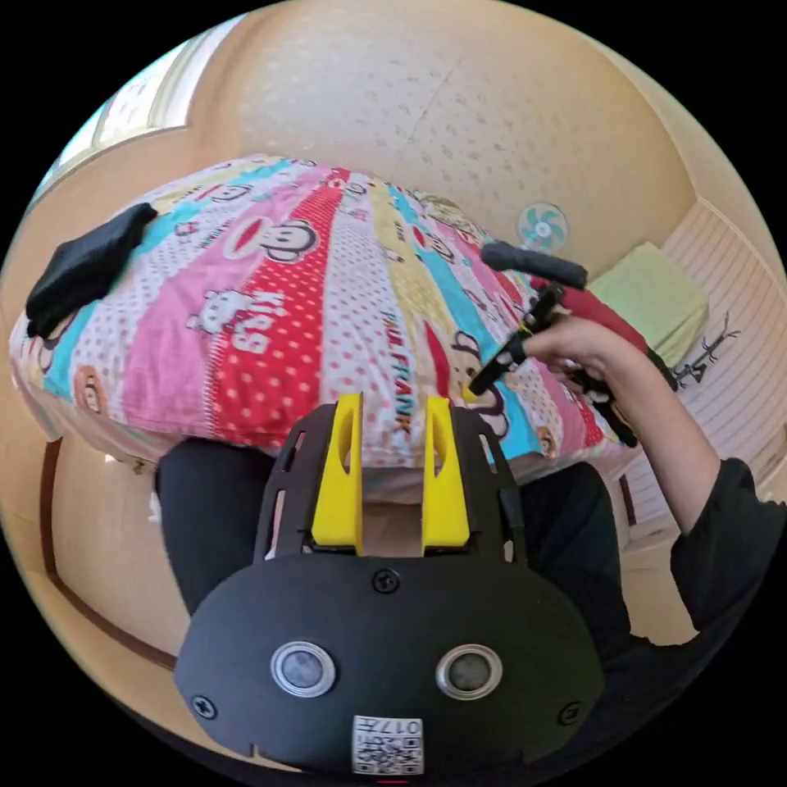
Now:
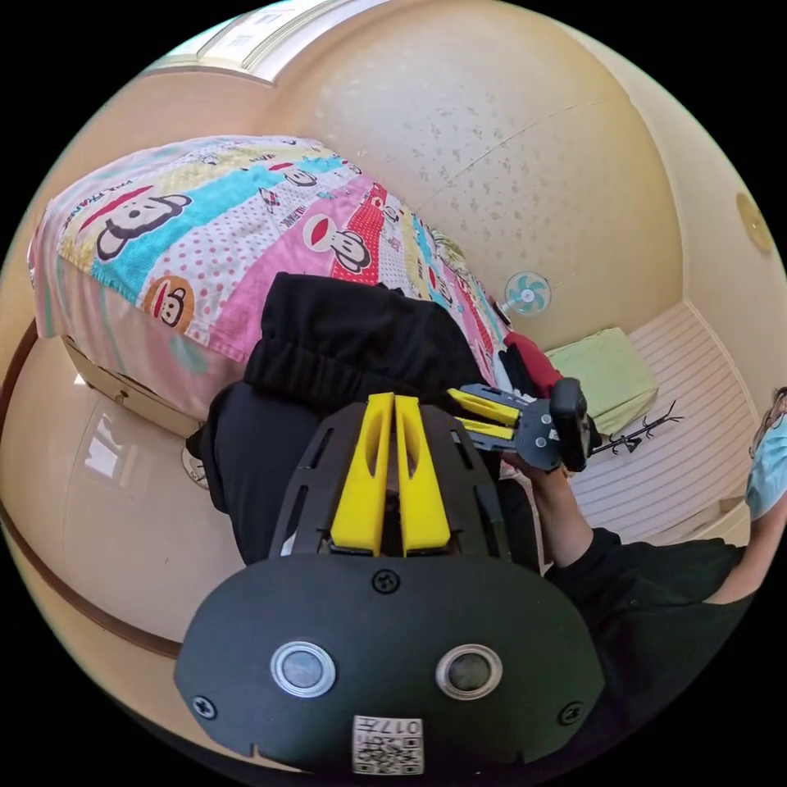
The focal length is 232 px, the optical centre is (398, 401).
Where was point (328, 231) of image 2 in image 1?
[260, 230]
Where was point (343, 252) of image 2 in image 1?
[276, 246]
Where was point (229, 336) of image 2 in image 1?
[137, 407]
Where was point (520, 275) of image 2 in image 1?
[528, 210]
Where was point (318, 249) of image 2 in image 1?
[241, 255]
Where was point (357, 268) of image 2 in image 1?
[295, 256]
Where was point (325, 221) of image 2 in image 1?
[257, 223]
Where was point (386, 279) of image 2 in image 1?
[342, 254]
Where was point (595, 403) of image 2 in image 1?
[651, 333]
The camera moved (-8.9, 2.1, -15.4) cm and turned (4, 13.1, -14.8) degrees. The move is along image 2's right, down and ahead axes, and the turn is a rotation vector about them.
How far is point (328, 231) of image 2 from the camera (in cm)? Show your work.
In image 1: (260, 230)
Lens distortion: too large to triangulate
Depth ≈ 45.6 cm
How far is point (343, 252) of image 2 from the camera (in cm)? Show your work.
In image 1: (276, 246)
Lens distortion: too large to triangulate
Depth ≈ 44.8 cm
